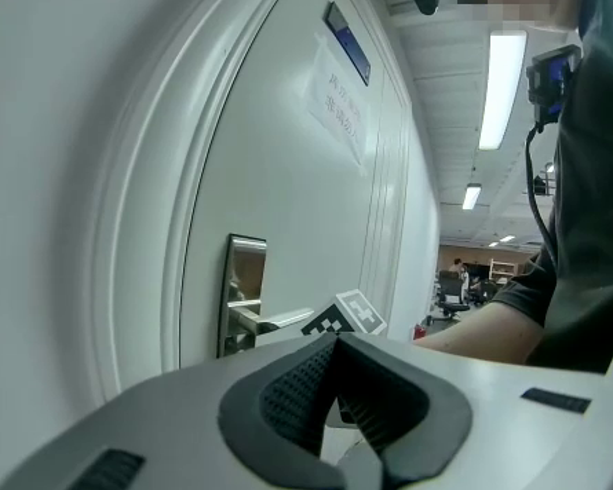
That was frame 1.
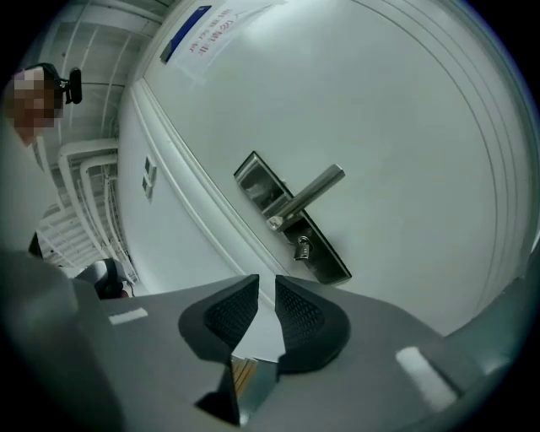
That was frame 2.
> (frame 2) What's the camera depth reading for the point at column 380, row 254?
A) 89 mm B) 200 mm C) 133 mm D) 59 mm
B
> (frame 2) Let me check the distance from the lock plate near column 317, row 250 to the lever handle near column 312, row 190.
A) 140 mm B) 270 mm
A
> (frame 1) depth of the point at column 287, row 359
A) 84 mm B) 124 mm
A
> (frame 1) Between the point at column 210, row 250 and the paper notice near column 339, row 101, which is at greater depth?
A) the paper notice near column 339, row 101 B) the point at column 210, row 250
A
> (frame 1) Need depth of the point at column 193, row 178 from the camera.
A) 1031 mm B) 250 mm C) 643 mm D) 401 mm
B
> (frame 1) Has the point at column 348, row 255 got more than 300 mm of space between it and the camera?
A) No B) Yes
B
